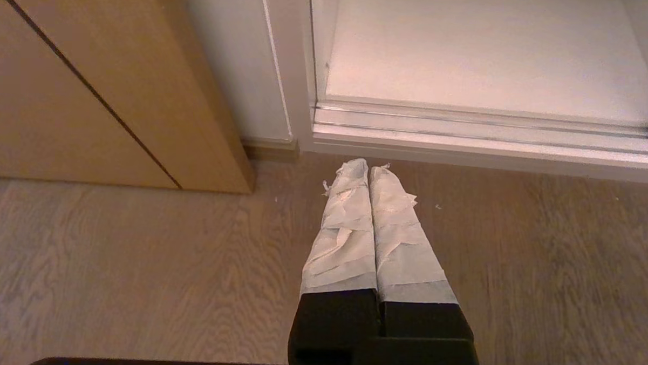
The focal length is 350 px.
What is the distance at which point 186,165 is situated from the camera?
0.64 meters

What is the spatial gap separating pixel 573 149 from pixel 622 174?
0.14 m

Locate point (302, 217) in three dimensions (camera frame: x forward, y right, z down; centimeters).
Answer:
(73.7, -4.3, 7.5)

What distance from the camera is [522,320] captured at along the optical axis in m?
0.64

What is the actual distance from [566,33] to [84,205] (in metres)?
1.20

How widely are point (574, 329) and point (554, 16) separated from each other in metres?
0.76

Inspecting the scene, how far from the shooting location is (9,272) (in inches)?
27.36

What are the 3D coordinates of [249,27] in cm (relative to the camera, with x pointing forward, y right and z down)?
(50.0, -10.5, -22.0)

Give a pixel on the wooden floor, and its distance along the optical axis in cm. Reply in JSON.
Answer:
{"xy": [121, 259], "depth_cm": 70.3}

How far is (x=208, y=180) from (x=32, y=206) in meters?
0.41

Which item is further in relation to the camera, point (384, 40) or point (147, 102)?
point (384, 40)

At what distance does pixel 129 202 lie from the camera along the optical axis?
75.7 centimetres

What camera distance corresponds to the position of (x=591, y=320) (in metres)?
0.64

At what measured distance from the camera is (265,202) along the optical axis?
2.471 ft

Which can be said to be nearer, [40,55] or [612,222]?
[40,55]

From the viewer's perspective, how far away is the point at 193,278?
0.68m

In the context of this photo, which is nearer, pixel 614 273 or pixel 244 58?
pixel 244 58

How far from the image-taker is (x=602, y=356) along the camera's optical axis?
0.61 m
